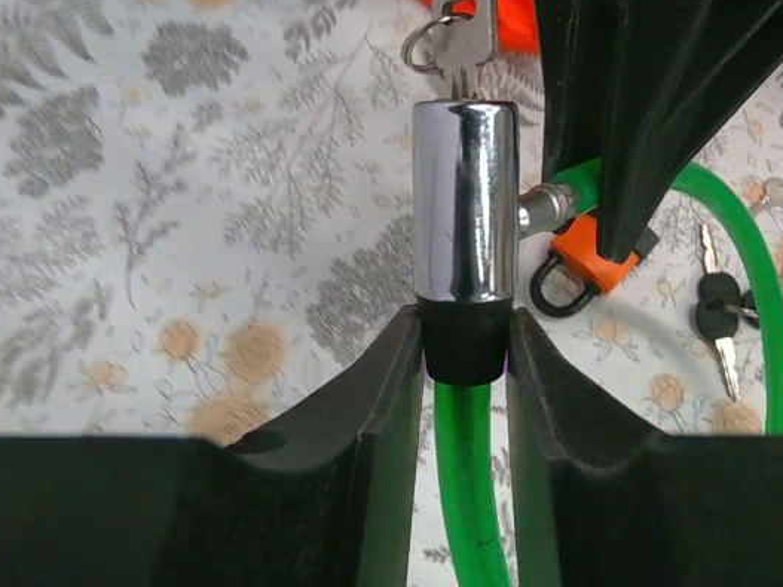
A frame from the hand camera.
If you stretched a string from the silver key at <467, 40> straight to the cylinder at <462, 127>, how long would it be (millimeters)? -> approx 21 mm
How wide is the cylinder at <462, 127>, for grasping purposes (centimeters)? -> That'd be about 2.0 cm.
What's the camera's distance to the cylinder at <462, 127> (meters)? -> 0.121 m, roughly.
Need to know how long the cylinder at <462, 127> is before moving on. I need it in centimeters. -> I make the cylinder at <462, 127> about 3.9 cm.
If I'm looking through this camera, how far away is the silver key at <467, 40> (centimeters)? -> It's 13.0 cm away.
